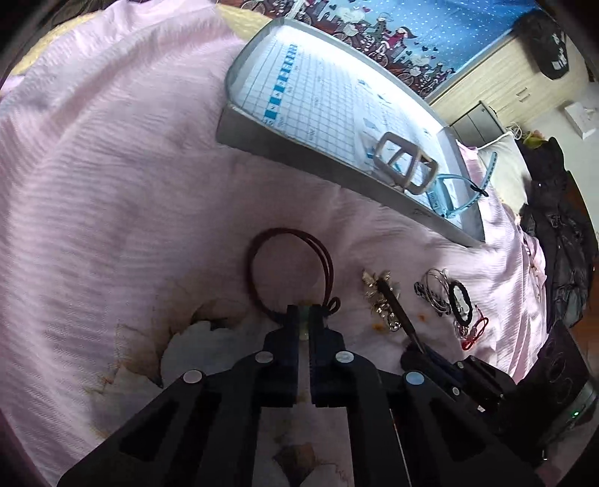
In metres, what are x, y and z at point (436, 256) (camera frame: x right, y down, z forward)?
(0.142, 0.004, 0.211)

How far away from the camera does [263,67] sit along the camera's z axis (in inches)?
6.86

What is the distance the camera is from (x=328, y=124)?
0.191 meters

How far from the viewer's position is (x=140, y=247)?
3.42 inches

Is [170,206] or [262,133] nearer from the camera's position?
[170,206]

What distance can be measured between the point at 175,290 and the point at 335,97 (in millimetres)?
240

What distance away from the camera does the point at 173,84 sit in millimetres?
120

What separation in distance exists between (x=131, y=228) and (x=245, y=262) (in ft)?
0.204

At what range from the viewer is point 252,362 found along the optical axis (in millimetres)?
73

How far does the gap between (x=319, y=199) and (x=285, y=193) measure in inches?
1.05

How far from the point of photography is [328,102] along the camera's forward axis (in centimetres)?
20.1

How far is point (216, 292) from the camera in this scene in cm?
10.5

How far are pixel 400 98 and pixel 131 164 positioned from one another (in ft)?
1.267

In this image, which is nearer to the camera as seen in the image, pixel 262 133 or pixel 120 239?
pixel 120 239

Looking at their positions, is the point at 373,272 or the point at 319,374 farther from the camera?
the point at 373,272

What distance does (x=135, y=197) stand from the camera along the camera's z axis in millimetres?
91

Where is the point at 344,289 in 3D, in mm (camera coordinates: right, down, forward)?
(29, 24, 149)
